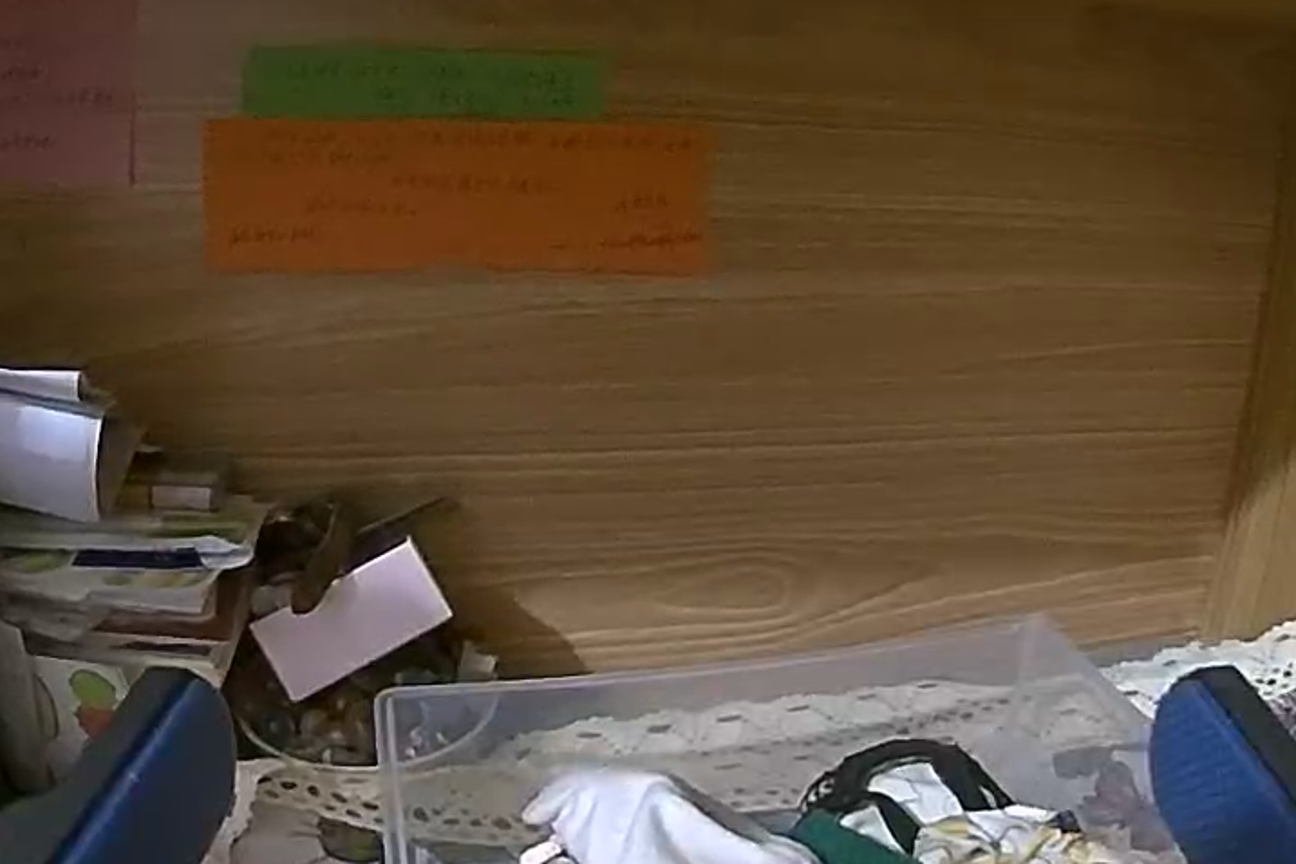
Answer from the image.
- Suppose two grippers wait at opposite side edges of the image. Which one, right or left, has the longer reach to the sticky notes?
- right
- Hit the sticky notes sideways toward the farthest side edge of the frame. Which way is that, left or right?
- right
